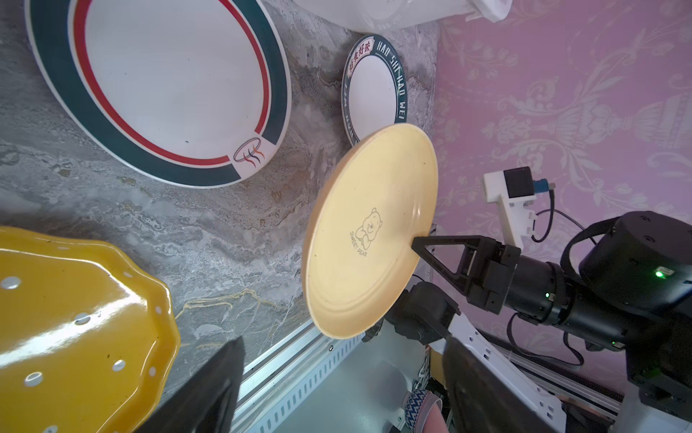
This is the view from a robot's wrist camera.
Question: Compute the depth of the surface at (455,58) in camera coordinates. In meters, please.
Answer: 0.580

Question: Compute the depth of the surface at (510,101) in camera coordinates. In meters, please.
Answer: 0.533

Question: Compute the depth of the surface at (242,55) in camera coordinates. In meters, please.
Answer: 0.237

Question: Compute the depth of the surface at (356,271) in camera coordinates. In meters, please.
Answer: 0.256

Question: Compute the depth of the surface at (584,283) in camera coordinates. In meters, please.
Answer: 0.231

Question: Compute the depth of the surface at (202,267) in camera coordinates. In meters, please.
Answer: 0.246

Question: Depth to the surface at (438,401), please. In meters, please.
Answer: 0.674

